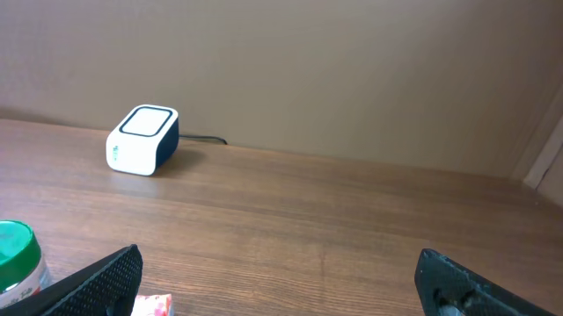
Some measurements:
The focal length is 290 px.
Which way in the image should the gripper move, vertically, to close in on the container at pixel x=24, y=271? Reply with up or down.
down
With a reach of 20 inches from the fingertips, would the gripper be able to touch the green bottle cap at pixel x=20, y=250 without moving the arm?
yes
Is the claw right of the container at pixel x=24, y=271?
yes
